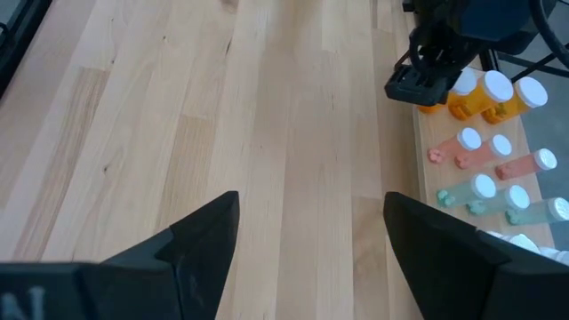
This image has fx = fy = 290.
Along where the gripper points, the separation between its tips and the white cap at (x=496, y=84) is 29 cm.
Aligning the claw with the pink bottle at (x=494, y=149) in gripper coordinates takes 24 cm to the right and 5 cm down.
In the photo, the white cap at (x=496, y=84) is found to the right of the gripper.
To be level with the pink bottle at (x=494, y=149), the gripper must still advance 23 cm.
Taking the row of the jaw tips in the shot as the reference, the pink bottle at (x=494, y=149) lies above it.
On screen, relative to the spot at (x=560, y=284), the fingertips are higher.
